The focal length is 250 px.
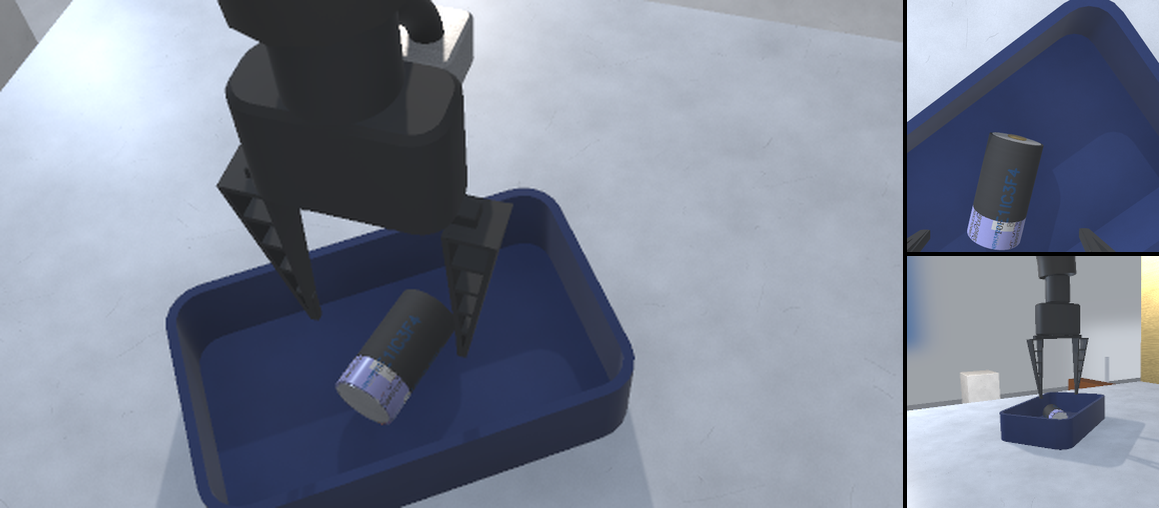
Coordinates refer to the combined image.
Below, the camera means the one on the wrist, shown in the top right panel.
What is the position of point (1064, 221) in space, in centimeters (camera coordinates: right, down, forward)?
(2.1, 6.4, 17.0)

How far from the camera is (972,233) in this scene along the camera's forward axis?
141mm

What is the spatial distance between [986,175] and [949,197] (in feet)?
0.15

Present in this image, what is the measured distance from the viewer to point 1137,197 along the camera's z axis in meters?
0.17

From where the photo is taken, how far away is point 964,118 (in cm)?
16.6

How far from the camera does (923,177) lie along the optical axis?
168 millimetres

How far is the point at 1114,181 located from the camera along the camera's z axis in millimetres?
169

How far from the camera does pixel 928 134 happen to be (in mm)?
159

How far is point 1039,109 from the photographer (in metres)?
0.17

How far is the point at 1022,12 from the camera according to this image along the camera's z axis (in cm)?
16.6

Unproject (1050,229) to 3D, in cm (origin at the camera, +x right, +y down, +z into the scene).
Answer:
(1.2, 7.0, 17.0)

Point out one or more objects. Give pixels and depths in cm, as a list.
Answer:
- tray (1087, 175): 16.9 cm
- battery (1004, 190): 13.5 cm
